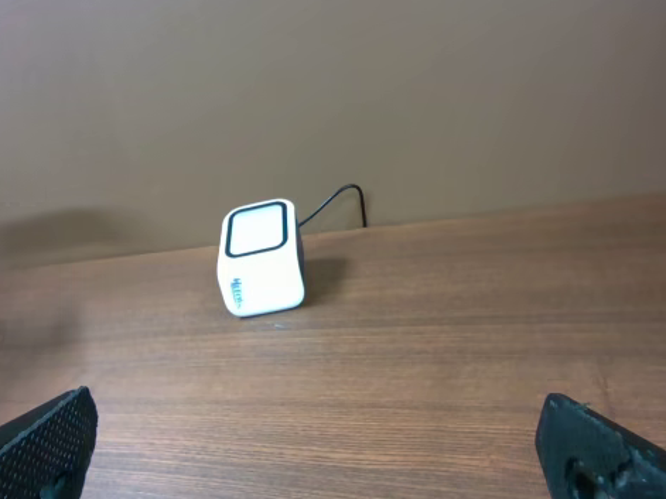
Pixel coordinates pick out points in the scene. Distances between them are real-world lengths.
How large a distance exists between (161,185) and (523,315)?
53.1cm

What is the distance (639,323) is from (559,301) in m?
0.062

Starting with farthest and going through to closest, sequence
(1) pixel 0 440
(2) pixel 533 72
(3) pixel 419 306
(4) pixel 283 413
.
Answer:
1. (2) pixel 533 72
2. (3) pixel 419 306
3. (4) pixel 283 413
4. (1) pixel 0 440

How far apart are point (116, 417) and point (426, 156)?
17.71 inches

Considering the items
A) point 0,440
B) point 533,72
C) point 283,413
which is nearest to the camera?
point 0,440

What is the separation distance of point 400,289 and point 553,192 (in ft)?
0.817

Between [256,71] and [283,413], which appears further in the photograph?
[256,71]

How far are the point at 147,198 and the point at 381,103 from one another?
0.385 meters

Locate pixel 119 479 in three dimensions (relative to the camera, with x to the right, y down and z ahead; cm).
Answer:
(-15.9, 17.2, 33.5)

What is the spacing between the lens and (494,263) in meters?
0.490

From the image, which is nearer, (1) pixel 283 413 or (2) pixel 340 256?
(1) pixel 283 413

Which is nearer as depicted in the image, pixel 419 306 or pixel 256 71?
pixel 419 306

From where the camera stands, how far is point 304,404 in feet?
1.198

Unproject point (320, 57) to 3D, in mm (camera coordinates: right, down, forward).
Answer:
(-15, -233, 551)

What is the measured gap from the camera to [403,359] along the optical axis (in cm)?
38.6

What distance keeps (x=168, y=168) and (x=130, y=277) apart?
172mm

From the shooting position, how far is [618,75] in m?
0.502

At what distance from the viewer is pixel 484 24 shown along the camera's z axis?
503 mm

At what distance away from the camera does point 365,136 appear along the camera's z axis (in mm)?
588

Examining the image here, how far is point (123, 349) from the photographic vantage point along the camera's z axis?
1.629 ft

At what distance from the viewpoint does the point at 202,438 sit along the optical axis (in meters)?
0.354

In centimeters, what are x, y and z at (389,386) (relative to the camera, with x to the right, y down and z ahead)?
(4.4, 10.8, 36.3)

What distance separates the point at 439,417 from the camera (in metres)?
0.325
